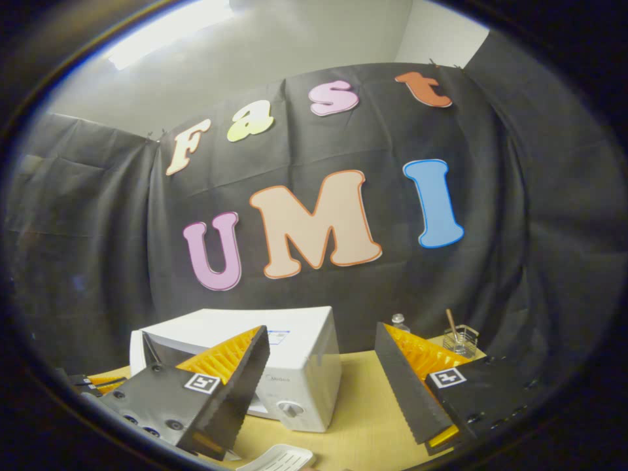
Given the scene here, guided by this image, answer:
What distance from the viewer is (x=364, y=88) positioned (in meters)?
0.623

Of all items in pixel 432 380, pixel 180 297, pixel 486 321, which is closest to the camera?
pixel 432 380

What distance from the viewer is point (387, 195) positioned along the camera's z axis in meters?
0.572

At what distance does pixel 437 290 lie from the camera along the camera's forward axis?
0.528 m

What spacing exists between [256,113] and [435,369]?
0.963 m

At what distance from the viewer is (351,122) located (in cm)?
61.6

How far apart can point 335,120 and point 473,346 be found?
3.002ft

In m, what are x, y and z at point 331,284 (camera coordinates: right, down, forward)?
(0.050, 0.159, 0.588)

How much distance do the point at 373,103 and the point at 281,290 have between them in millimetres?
815

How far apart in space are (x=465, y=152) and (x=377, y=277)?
0.572 m

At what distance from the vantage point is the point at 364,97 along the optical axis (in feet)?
2.029

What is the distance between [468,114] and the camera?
520mm

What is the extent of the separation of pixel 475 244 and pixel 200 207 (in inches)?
38.01

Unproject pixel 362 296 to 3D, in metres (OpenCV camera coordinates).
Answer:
(0.140, 0.197, 0.569)

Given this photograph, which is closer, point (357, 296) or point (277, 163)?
point (357, 296)

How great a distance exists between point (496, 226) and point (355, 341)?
0.623 meters

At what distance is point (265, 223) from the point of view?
638 millimetres

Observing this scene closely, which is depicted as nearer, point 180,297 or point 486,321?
point 486,321

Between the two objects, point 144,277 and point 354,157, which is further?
point 144,277

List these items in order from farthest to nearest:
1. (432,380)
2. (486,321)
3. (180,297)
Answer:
1. (180,297)
2. (486,321)
3. (432,380)

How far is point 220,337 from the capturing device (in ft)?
1.062

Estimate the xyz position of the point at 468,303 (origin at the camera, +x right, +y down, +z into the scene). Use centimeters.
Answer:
(49.1, 24.5, 50.3)

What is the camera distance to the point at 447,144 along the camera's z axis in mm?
540
